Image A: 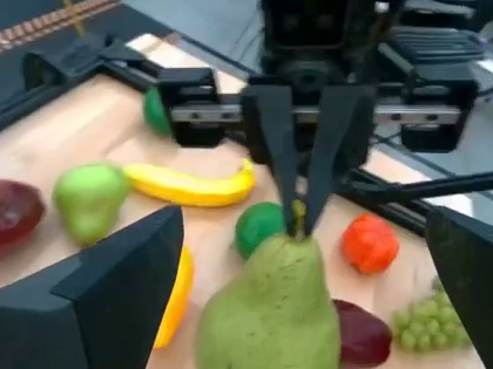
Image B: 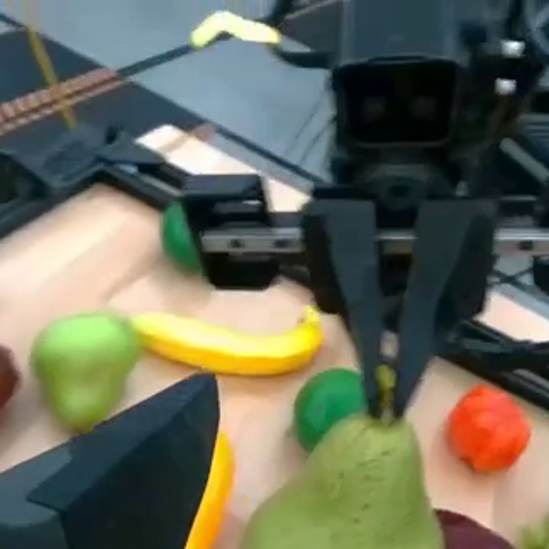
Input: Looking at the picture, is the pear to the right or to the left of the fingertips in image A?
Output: left
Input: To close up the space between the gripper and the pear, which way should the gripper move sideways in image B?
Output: left
